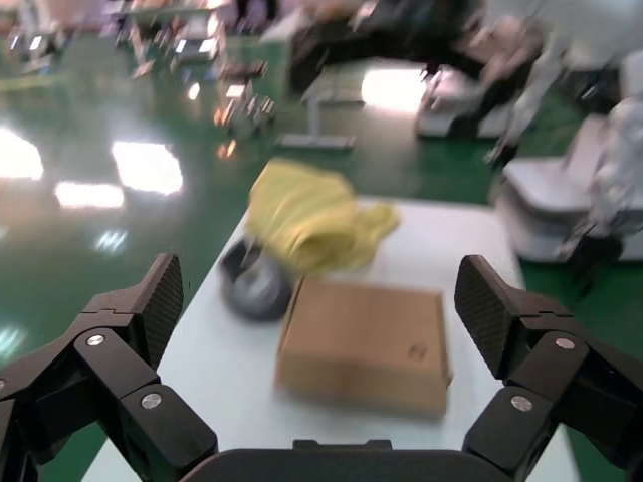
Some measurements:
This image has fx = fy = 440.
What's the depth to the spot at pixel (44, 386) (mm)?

Around 94 mm

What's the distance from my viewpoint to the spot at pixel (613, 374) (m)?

Around 0.104 m

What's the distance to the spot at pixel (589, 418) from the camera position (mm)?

Around 104 mm

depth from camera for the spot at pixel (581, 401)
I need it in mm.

Around 104 mm

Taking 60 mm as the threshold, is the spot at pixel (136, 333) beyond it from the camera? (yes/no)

Yes

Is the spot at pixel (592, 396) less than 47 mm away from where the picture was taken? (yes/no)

No

